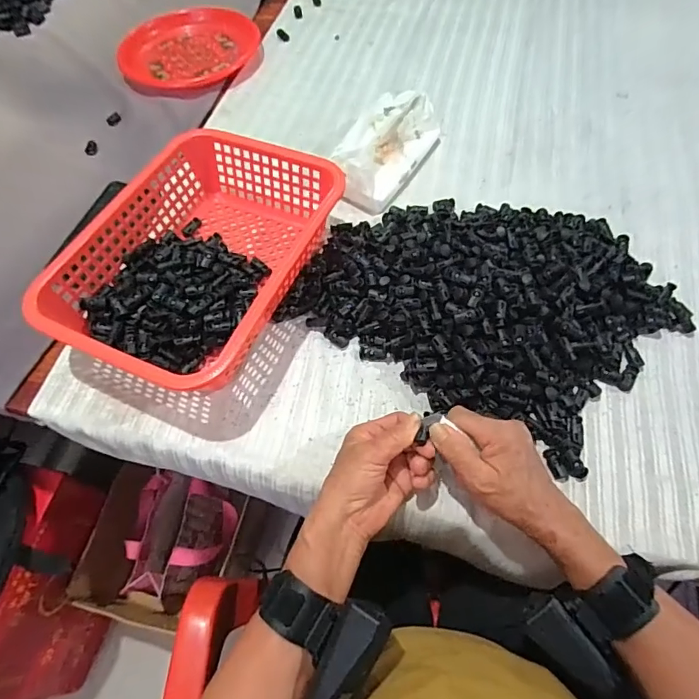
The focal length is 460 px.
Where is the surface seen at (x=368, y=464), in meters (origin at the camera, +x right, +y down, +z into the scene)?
(0.015, 0.089, 0.360)

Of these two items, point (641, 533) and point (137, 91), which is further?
point (137, 91)

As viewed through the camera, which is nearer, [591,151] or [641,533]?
[641,533]

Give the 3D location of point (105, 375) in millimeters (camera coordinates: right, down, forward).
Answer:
(-249, 26, 471)

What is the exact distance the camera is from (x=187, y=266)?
1.633 ft

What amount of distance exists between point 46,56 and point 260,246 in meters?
0.585

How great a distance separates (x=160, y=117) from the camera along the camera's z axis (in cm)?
68.1

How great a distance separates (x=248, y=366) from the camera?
47.2cm

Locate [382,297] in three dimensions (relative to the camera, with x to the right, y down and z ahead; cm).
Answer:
(3.4, -5.4, 47.5)

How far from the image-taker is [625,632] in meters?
0.325

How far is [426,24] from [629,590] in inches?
33.30

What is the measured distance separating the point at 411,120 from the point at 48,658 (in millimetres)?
882

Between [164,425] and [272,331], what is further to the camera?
[272,331]

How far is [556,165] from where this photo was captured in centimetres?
59.1

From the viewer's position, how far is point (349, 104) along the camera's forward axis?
2.234 ft

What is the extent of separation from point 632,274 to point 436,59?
473mm

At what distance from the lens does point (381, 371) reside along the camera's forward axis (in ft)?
1.526

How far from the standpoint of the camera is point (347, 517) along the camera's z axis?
355mm

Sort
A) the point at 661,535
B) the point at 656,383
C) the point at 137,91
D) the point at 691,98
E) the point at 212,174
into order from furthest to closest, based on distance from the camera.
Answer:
the point at 137,91
the point at 691,98
the point at 212,174
the point at 656,383
the point at 661,535

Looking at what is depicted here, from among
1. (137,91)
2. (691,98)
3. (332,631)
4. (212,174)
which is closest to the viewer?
(332,631)

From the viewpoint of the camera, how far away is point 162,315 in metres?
0.469

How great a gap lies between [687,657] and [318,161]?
1.725 feet

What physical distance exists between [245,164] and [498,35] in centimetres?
50.7
